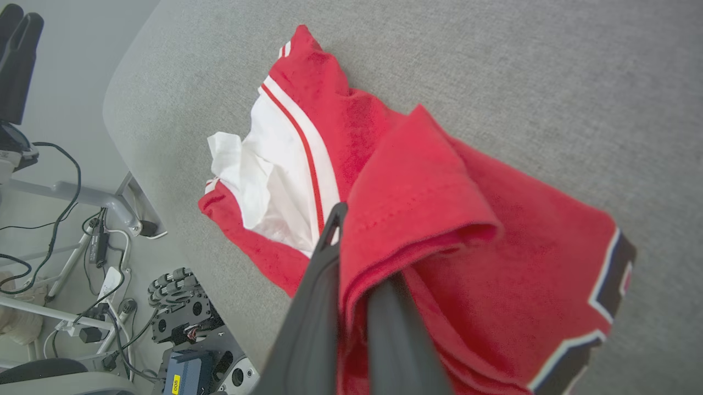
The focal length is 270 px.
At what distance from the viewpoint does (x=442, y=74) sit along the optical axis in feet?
0.609

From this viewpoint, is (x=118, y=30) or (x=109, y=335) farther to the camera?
(x=109, y=335)

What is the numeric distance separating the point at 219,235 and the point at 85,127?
2.874ft

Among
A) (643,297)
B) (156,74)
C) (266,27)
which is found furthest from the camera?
(156,74)

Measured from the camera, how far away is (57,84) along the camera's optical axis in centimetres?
66.4

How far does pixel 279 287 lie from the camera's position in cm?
21.0

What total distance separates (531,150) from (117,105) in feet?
1.890

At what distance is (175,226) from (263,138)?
6.44 inches

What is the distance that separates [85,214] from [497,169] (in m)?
1.561

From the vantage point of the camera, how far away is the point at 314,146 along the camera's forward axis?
0.191 metres

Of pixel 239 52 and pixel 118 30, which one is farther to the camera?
pixel 118 30

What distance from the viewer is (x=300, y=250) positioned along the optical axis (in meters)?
0.192

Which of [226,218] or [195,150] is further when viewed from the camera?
[195,150]

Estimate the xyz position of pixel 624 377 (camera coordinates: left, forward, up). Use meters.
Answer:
(-0.127, 0.114, -0.085)

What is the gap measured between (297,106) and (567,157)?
0.176 metres

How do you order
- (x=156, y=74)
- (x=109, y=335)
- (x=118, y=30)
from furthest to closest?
(x=109, y=335), (x=118, y=30), (x=156, y=74)

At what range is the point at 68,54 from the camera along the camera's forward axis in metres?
0.640

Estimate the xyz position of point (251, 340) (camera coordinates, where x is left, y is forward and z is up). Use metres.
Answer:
(0.081, 0.220, -0.121)

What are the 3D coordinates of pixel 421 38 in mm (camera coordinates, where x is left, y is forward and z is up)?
(-54, 201, 118)

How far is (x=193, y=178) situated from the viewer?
286 millimetres

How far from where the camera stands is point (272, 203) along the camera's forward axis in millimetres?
188

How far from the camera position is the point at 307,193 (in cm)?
18.8

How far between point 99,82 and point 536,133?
3.344 ft
